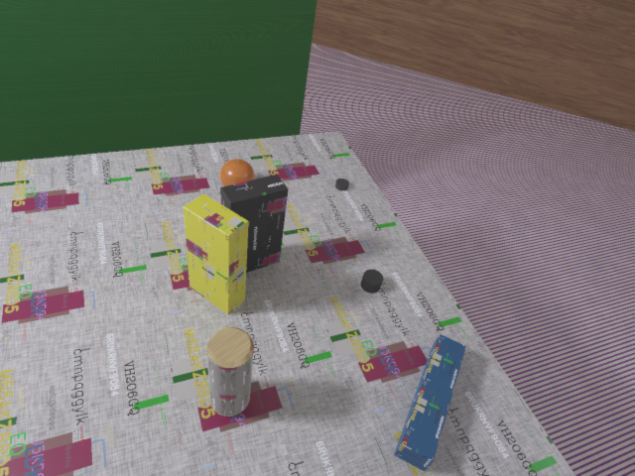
the spot at pixel 451,282 vs the cap at 371,281 nearer: cap at 371,281
the spot at pixel 18,95 vs the can at 229,370 nearer: can at 229,370
the box at 431,404 vs the spot at pixel 435,136 nearer: box at 431,404
the spot at pixel 201,126 vs the spot at pixel 77,318 nearer: spot at pixel 77,318
the spot at pixel 545,181 vs the spot at pixel 229,220 nearer: spot at pixel 229,220
